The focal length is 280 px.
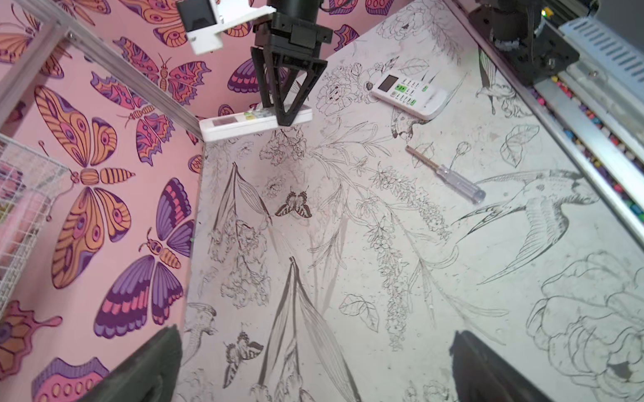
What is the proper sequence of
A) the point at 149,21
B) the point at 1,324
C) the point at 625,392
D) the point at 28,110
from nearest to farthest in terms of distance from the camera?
the point at 625,392, the point at 1,324, the point at 28,110, the point at 149,21

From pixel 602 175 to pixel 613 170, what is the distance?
10mm

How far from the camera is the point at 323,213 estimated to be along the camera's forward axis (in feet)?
1.711

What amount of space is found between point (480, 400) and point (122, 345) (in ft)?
2.043

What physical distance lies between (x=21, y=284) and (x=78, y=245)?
3.72 inches

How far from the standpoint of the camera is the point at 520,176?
0.382 metres

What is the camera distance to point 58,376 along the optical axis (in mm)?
426

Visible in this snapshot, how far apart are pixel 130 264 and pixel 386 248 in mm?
515

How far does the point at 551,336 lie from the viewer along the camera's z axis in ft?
1.018

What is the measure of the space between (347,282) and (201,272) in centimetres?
35.9

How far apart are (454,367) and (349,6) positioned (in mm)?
760

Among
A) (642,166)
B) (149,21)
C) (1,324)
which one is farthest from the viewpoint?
(149,21)

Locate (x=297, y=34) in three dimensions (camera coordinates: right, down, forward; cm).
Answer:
(-2.4, -15.3, 26.8)

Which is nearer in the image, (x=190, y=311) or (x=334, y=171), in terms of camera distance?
(x=334, y=171)

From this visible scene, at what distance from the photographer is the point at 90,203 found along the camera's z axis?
1.795 ft

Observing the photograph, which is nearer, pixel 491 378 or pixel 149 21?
pixel 491 378

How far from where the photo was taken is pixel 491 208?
1.265ft

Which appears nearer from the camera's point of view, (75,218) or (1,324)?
(1,324)

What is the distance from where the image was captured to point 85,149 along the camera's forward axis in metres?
0.574

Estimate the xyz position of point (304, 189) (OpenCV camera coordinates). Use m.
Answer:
(-0.036, -0.023, 0.568)

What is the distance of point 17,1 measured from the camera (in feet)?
1.754

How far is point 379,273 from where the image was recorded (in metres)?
0.427

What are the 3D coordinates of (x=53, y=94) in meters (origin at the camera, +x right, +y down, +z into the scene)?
(-0.554, -0.205, 0.553)
